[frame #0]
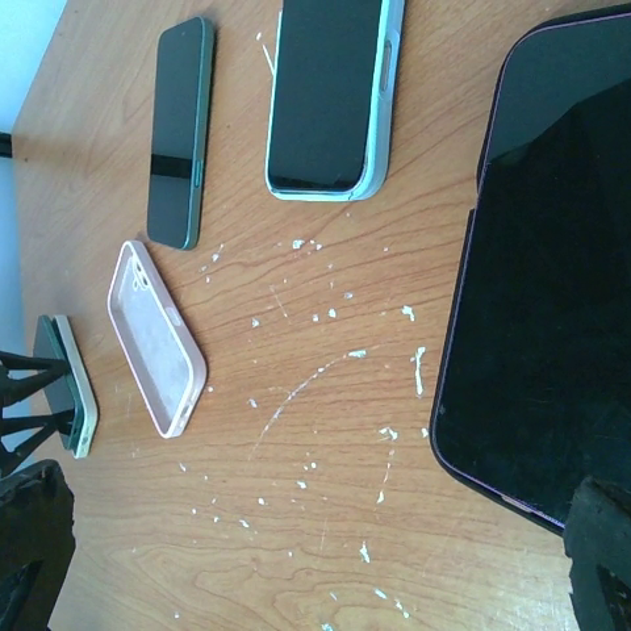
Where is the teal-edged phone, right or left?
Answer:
left
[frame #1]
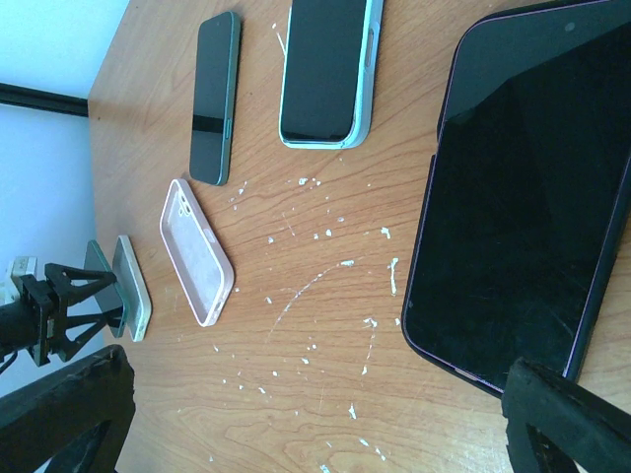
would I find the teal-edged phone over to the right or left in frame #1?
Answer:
left
